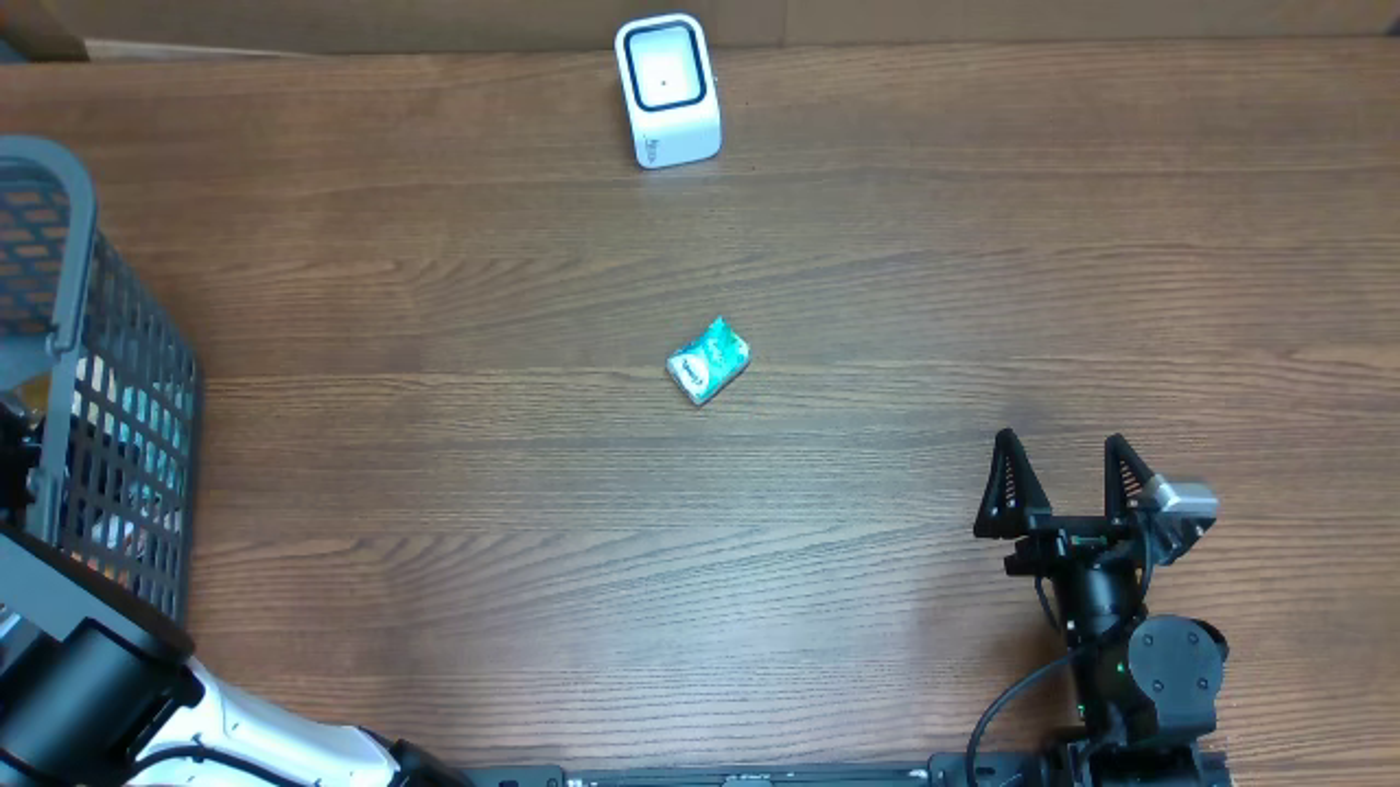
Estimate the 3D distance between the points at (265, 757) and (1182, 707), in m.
0.530
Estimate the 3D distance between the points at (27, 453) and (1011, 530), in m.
0.711
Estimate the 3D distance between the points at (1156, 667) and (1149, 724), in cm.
3.6
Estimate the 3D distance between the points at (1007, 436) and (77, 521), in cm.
72.0
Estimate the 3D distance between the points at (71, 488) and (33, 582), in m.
0.343
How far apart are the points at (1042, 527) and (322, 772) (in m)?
0.495
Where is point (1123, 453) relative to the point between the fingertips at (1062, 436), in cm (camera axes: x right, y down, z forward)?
4.7, 1.3, 0.1
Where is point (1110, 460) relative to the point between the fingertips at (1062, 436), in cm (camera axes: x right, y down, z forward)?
4.2, 1.9, 1.5
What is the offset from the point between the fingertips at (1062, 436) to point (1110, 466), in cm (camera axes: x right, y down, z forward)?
4.2, 2.4, 1.5
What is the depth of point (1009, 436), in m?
0.730
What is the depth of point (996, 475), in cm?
73.6
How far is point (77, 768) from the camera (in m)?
0.479
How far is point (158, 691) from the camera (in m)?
0.496
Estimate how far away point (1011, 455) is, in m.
0.721
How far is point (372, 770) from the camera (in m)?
0.650
